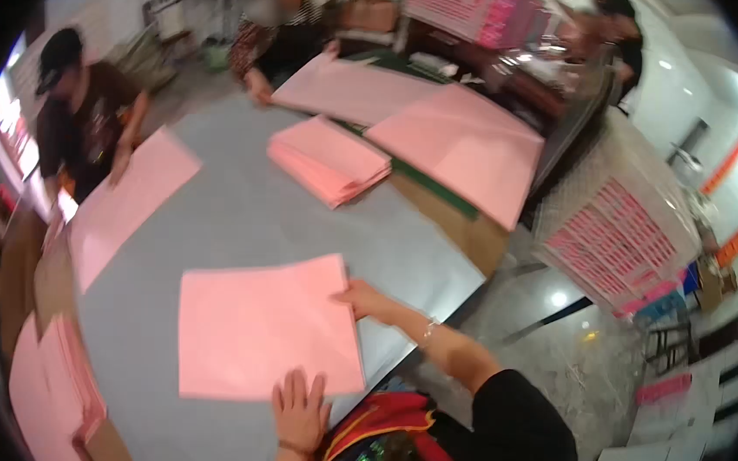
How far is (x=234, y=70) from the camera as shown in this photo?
786 millimetres

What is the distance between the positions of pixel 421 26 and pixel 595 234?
1321mm

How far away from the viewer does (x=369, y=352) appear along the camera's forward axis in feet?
1.467

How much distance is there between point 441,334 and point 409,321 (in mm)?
57

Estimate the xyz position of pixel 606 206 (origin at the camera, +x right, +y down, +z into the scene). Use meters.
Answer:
(0.588, -0.066, 0.467)

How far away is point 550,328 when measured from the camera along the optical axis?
3.653 ft

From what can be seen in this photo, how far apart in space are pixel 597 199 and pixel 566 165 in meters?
0.263

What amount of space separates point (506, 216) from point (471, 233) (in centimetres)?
16.2

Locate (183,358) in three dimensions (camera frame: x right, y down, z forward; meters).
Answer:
(-0.356, 0.238, 0.372)

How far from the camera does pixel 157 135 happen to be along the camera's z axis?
0.654 m

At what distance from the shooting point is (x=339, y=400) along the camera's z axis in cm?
39.2

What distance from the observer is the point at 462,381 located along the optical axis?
0.354 metres

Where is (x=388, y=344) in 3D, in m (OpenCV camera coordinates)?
(0.036, 0.211, 0.464)

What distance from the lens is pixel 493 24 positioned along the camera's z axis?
0.806 metres

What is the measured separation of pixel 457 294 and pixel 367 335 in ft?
0.721

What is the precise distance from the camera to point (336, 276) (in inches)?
18.64

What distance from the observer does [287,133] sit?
662 mm

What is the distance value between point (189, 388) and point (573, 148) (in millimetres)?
1207
